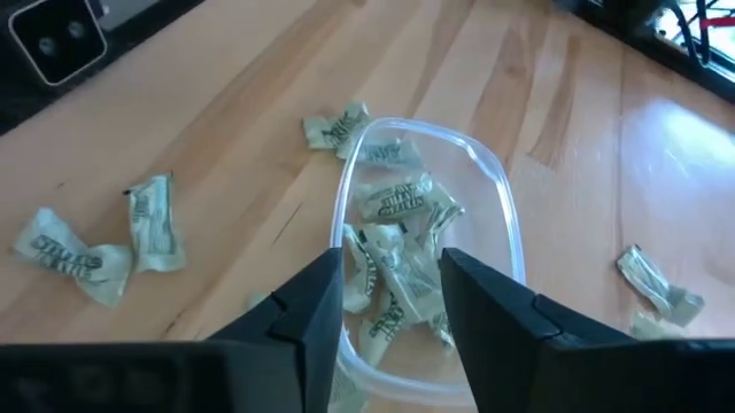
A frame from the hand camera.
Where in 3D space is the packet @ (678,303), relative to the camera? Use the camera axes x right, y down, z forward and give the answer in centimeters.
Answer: (22.9, 7.2, 27.1)
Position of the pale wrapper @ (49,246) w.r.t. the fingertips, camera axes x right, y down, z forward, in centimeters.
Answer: (-15.4, 0.0, 6.0)
